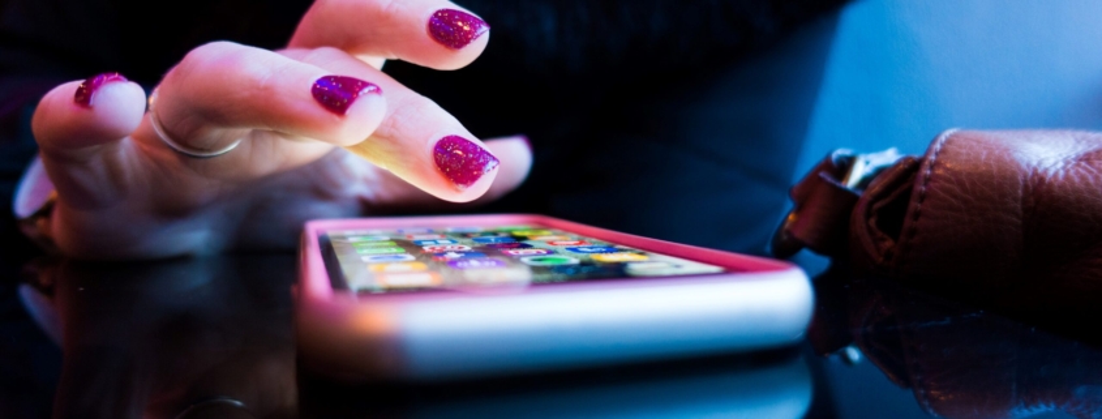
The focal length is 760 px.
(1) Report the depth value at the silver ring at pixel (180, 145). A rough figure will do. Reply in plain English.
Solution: Around 17 cm.
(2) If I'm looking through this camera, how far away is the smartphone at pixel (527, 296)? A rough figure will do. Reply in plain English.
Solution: 9 cm.
